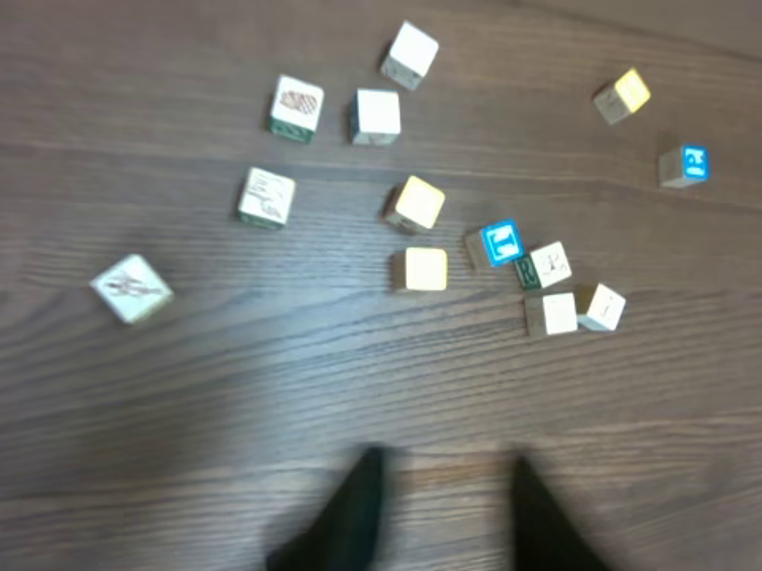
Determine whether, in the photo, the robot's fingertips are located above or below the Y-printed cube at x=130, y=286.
below
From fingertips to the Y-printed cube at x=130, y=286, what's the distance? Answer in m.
0.271
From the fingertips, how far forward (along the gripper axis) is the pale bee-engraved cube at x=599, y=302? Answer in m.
0.305
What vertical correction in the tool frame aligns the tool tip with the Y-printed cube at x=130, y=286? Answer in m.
0.060 down
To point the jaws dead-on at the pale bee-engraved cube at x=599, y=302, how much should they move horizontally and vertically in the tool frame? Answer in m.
0.138 to the right and 0.126 down
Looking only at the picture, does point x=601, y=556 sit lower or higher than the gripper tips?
lower
